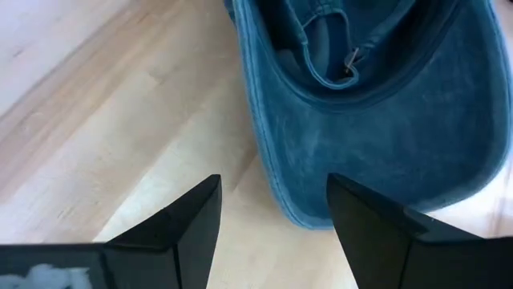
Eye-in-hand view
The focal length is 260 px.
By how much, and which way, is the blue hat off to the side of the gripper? Right by 2.9 inches
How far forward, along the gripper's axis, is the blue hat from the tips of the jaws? 3.3 inches
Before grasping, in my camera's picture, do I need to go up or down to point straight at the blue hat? Up
